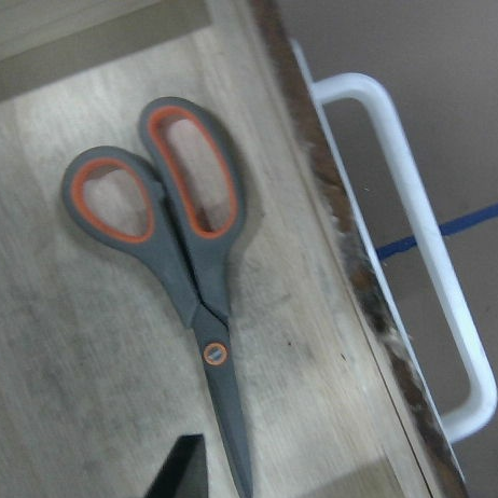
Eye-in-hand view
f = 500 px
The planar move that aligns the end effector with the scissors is 77 mm left and 57 mm up.
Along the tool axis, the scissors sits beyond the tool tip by 76 mm.
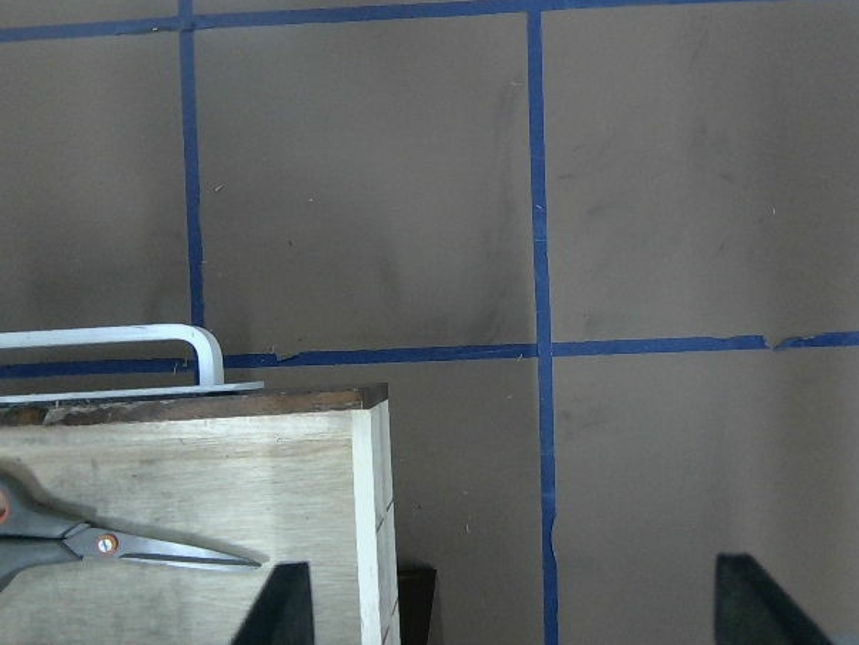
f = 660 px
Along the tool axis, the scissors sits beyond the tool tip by 176 mm.
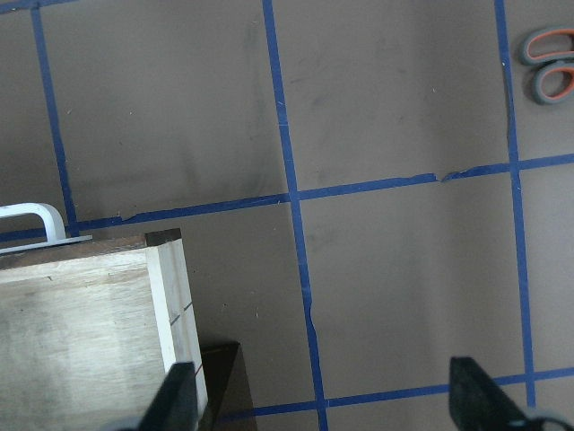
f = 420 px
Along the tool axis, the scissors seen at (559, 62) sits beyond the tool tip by 288 mm.
